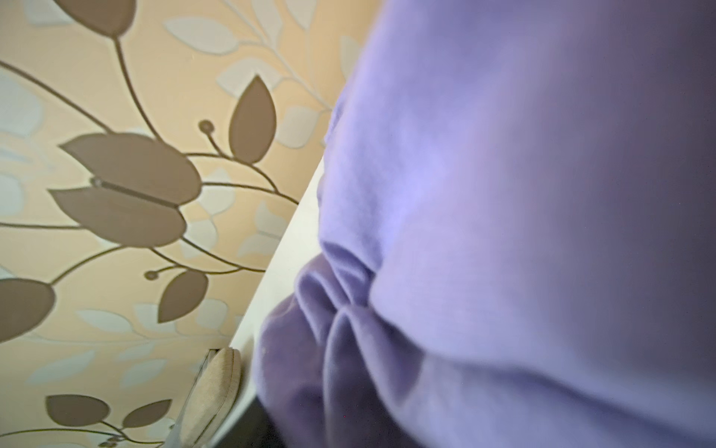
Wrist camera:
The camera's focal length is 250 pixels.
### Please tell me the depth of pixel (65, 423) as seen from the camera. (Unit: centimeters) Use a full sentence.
The z-distance from the camera to pixel (65, 423) is 43.6 cm.

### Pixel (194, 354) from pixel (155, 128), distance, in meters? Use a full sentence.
A string stretched from pixel (194, 354) to pixel (155, 128) would measure 0.397 m.

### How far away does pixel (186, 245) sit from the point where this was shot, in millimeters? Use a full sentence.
The range from the camera to pixel (186, 245) is 382 mm.

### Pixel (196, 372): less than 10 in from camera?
no

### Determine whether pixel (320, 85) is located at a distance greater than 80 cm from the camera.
no

